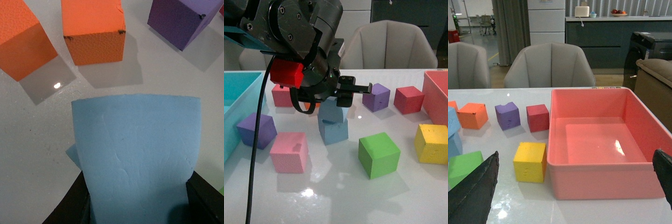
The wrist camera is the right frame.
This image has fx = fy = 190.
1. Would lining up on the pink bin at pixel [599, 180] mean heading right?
Yes.
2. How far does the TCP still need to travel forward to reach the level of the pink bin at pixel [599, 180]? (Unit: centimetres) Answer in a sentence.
Only counting the approach direction, the pink bin at pixel [599, 180] is forward of the fingertip plane by 15.3 centimetres.
